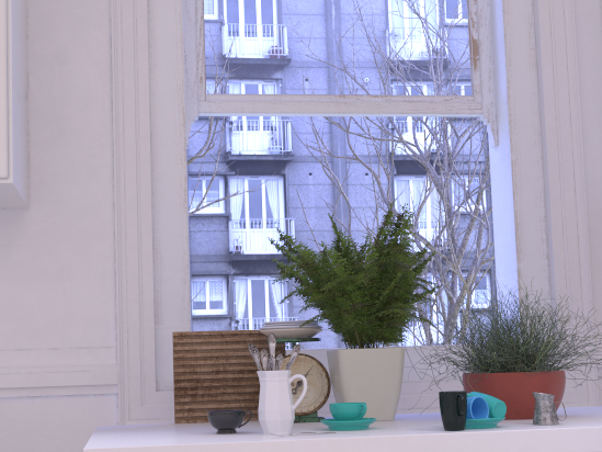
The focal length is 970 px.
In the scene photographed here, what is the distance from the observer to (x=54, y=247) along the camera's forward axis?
2785mm

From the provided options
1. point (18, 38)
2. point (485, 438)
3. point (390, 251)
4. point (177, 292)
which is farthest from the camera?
point (177, 292)

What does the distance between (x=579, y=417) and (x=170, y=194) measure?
1.34 metres

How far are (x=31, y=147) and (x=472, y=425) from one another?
1552mm

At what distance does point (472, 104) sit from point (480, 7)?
0.33 metres

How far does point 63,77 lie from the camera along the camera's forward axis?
2862 millimetres

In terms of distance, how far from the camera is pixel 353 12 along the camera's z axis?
3.21 m

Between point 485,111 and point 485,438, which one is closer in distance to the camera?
point 485,438

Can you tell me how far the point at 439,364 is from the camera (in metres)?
2.97

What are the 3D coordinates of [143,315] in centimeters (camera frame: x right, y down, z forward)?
(-46, 26, 280)

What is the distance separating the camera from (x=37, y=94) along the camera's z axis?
284 centimetres

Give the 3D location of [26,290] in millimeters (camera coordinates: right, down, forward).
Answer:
(-786, 183, 2753)

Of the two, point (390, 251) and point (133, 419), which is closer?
point (390, 251)

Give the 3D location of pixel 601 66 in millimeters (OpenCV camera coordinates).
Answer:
(954, -505, 3165)

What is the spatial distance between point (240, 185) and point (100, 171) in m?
3.49

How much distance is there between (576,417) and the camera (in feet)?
7.33

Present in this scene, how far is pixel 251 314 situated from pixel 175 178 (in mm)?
3376

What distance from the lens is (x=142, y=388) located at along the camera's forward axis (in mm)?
2765

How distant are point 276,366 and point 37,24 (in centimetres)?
143

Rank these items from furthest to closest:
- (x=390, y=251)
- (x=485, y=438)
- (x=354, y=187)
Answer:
(x=354, y=187) → (x=390, y=251) → (x=485, y=438)

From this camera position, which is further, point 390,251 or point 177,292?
point 177,292

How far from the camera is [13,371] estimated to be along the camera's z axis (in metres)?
2.70

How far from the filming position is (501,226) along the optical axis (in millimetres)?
3182
